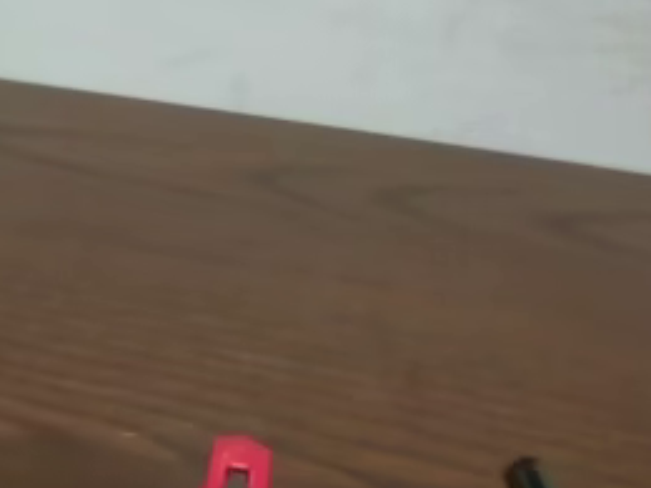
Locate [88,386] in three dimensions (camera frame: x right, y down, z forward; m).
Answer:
(-0.103, 0.062, 0.348)

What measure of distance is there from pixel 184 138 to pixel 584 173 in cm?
30.0

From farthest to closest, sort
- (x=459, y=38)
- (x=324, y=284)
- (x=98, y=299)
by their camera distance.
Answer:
1. (x=459, y=38)
2. (x=324, y=284)
3. (x=98, y=299)

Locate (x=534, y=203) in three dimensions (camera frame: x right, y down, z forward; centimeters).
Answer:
(14.2, -2.7, 56.6)

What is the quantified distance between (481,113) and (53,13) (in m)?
0.329

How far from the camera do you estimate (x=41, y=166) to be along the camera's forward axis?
0.511 m

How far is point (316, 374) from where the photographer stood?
14.97 inches

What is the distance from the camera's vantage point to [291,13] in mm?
588

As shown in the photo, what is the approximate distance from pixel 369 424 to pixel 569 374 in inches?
4.53

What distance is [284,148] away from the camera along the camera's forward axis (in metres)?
0.585

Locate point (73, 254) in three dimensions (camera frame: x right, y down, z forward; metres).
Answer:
(-0.136, 0.005, 0.434)

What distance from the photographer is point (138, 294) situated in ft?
1.350

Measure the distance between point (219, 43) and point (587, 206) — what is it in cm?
28.9

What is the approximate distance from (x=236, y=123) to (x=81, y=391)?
1.016 feet

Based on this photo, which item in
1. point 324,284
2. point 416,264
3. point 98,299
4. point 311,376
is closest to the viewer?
point 311,376

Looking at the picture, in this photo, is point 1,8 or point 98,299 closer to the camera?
point 98,299

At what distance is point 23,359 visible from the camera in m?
0.357

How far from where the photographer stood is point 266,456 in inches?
12.73

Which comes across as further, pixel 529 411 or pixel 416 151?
pixel 416 151

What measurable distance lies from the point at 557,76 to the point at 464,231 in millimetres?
165

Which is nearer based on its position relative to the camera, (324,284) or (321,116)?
(324,284)

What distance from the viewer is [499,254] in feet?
1.644

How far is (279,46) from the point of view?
1.970ft
